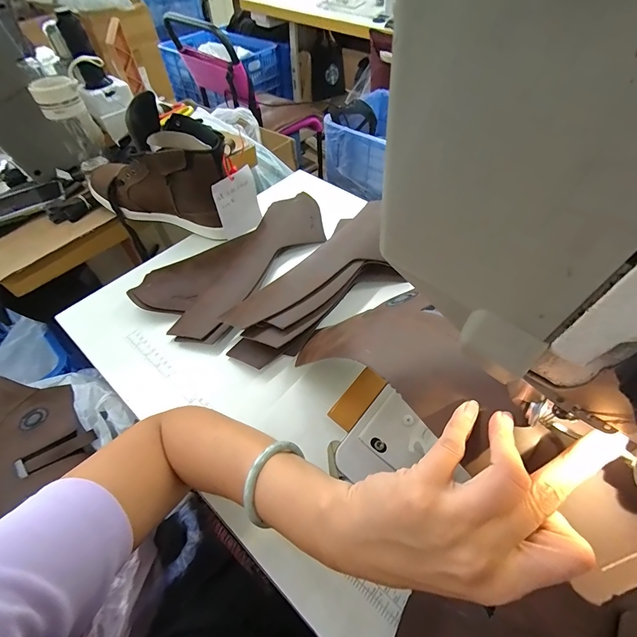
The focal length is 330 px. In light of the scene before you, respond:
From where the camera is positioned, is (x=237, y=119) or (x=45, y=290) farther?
(x=237, y=119)

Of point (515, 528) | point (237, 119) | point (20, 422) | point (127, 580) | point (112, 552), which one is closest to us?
point (515, 528)

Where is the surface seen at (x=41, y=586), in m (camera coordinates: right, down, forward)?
(-0.157, 0.151, 0.188)

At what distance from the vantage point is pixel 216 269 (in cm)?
52.3

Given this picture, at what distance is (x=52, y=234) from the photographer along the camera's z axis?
22.21 inches

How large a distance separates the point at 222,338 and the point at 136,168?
0.925 ft

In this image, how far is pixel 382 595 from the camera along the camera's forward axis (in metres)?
0.301

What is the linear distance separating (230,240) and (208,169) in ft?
0.423

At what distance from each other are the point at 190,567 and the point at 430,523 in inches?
17.44

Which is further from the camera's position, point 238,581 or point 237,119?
point 237,119

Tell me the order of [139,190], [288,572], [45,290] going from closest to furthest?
[288,572] < [139,190] < [45,290]

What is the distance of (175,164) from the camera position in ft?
1.498

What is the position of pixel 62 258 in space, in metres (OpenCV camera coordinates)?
(-0.440, -0.103, 0.572)

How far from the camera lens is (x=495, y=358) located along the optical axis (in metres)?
0.109

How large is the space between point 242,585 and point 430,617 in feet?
1.001

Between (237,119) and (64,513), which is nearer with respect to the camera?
(64,513)

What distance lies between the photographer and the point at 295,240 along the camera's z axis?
0.561 m

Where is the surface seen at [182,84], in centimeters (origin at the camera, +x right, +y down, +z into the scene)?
(-67.9, -116.9, 166.3)

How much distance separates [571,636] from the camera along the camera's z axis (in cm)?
25.9

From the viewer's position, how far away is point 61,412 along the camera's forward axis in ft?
1.541

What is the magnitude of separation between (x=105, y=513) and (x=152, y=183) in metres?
0.446

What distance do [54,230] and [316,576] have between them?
25.60 inches

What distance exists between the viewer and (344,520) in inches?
7.49
